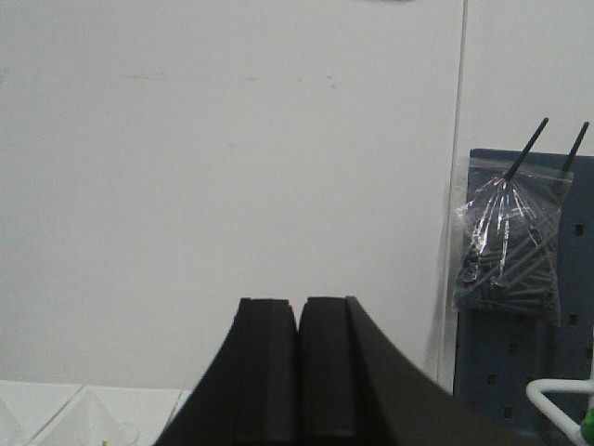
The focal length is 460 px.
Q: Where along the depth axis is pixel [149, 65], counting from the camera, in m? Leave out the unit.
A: 0.812
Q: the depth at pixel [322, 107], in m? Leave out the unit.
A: 0.826
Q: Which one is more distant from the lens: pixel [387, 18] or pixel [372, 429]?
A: pixel [387, 18]
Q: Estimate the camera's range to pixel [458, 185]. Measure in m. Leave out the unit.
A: 0.829
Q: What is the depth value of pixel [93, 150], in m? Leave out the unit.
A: 0.811
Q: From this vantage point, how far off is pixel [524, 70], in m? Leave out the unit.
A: 0.837
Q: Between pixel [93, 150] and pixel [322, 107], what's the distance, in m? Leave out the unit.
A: 0.413
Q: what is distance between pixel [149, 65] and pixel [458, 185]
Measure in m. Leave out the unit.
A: 0.590
